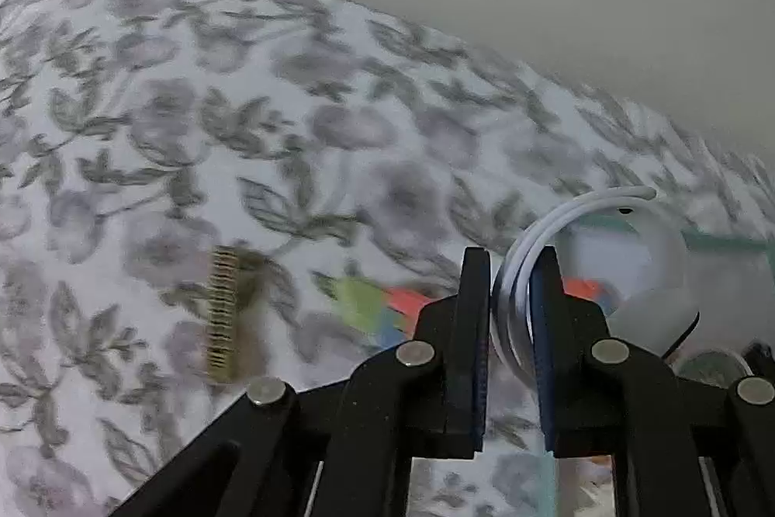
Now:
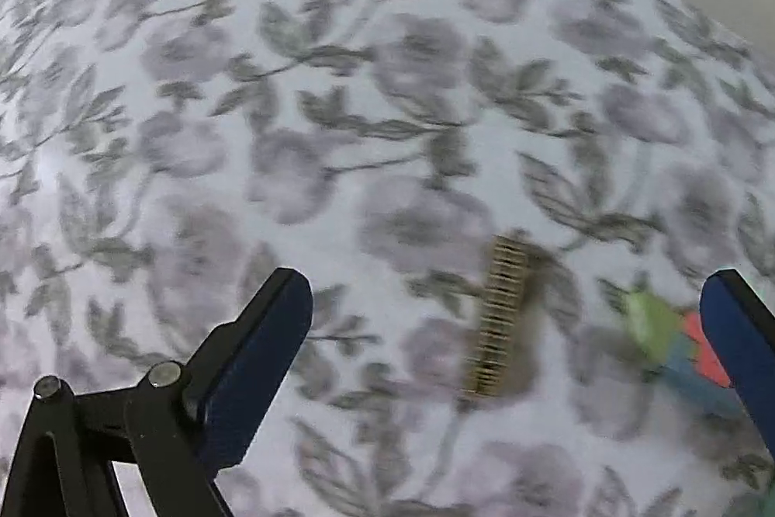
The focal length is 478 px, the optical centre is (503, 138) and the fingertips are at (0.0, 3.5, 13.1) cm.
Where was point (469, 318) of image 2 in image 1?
[206, 317]
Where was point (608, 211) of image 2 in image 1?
[315, 214]
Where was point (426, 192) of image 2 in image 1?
[168, 222]
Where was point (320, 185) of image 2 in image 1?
[94, 230]
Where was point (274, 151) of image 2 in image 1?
[62, 208]
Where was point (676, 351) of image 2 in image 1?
[382, 323]
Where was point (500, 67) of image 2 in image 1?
[224, 110]
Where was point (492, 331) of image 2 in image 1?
[215, 322]
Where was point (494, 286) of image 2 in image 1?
[214, 285]
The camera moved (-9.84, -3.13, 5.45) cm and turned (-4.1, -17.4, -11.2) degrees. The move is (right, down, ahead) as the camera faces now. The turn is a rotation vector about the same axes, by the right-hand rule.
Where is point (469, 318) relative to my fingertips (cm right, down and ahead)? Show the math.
Same point in image 1: (206, 317)
Lens distortion: too large to triangulate
Estimated depth ~ 23.3 cm
Right of the camera ~ -1.8 cm
Down from the camera ~ 9.2 cm
From the fingertips = (right, down, depth) - fingertips = (-1.8, 9.2, 23.3) - (0.0, 3.5, 13.1) = (-1.8, 5.7, 10.2) cm
If I closed now, would that point be between the fingertips? no
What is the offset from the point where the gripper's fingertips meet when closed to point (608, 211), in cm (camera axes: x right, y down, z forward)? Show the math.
Same point in image 1: (315, 214)
Lens distortion: too large to triangulate
Estimated depth ~ 27.7 cm
Right of the camera ~ 6.3 cm
Down from the camera ~ 4.3 cm
From the fingertips = (right, down, depth) - fingertips = (6.3, 4.3, 27.7) - (0.0, 3.5, 13.1) = (6.3, 0.8, 14.6) cm
If I closed now, would that point be between the fingertips? no
